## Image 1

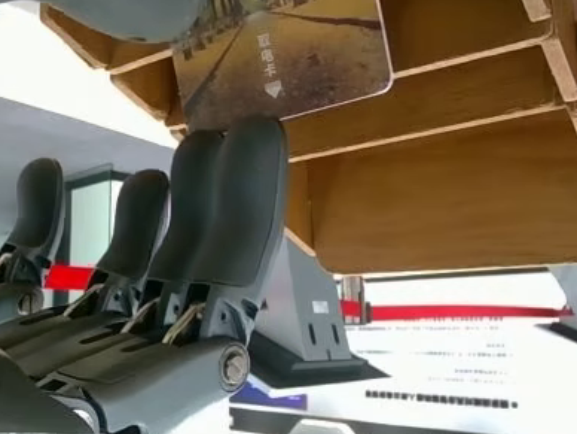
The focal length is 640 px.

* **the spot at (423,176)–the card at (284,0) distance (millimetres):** 99
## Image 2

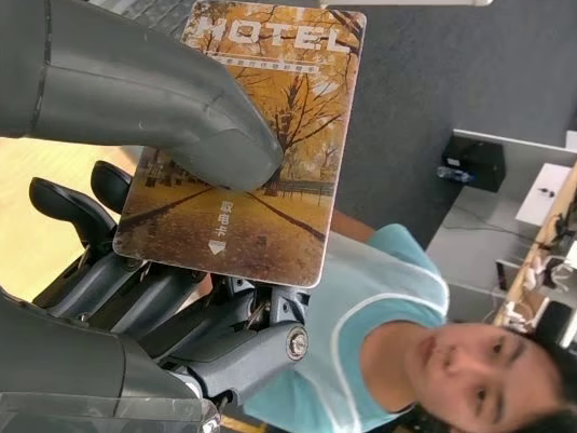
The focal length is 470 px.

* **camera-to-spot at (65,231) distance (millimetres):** 498
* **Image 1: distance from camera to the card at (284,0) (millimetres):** 139
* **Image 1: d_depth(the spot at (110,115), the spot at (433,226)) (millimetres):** 258
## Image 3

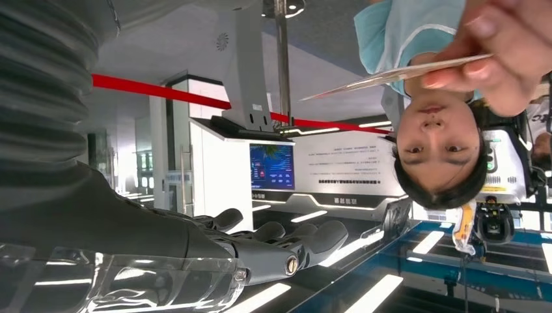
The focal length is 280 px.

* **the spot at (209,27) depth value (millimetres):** 2231
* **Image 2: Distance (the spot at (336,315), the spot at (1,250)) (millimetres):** 489
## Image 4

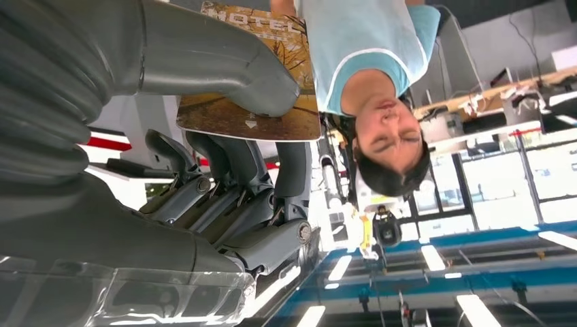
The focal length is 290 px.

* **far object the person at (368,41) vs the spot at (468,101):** spot at (468,101)
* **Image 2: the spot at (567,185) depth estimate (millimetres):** 2388
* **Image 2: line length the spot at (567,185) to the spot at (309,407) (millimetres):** 2199
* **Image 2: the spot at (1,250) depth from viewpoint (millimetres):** 452
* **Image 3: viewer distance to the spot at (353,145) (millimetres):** 6177
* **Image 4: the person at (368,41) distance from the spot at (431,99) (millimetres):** 1808
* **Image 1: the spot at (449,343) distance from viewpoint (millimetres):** 6353
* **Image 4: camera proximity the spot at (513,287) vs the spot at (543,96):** spot at (543,96)
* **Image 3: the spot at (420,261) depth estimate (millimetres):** 3321
